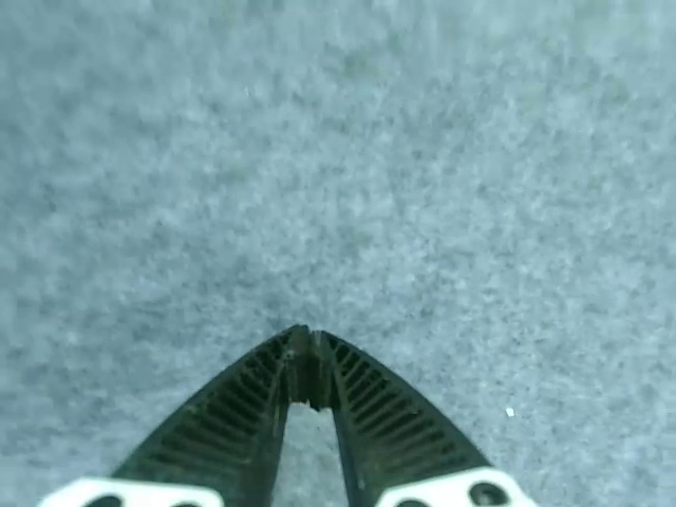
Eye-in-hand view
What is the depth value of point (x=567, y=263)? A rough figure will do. 14cm
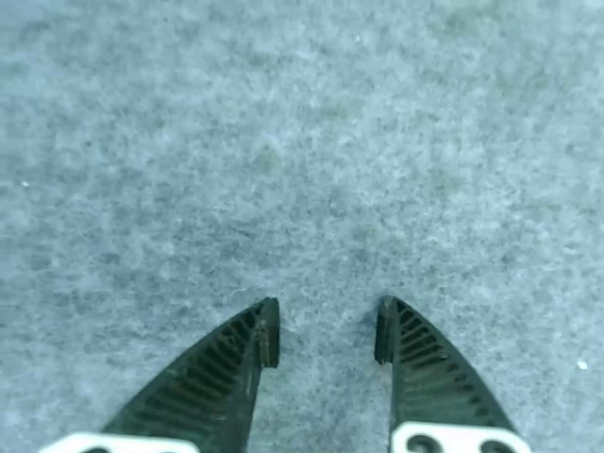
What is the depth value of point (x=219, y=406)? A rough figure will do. 9cm
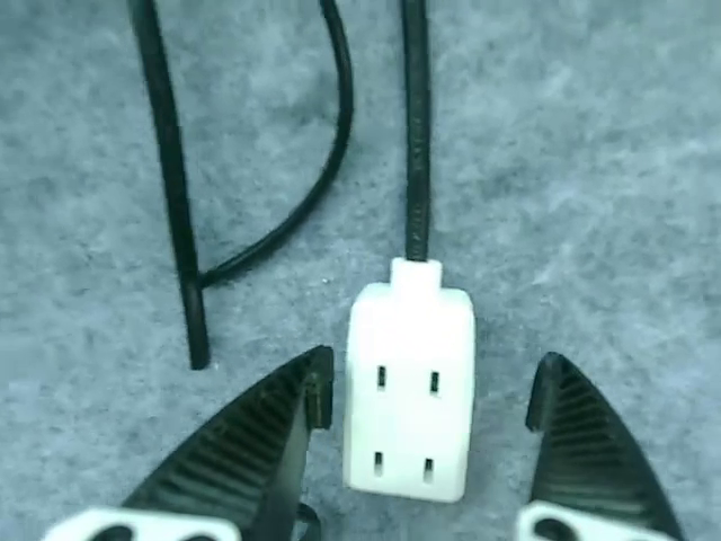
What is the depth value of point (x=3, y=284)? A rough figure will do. 15cm
